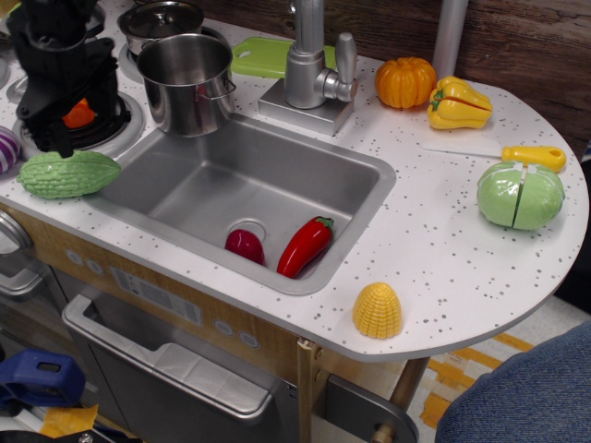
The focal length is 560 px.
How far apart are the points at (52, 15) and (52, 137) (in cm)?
9.9
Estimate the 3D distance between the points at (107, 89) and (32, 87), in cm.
6.4
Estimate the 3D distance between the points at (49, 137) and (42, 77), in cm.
4.6
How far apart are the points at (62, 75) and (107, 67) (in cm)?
5.7
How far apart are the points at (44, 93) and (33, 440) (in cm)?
26.3
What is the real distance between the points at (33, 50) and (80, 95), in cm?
5.7
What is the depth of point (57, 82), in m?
0.422
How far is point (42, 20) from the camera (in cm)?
37.7
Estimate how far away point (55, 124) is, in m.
0.429
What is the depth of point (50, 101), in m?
0.419
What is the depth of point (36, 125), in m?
0.428
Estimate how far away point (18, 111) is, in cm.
41.0
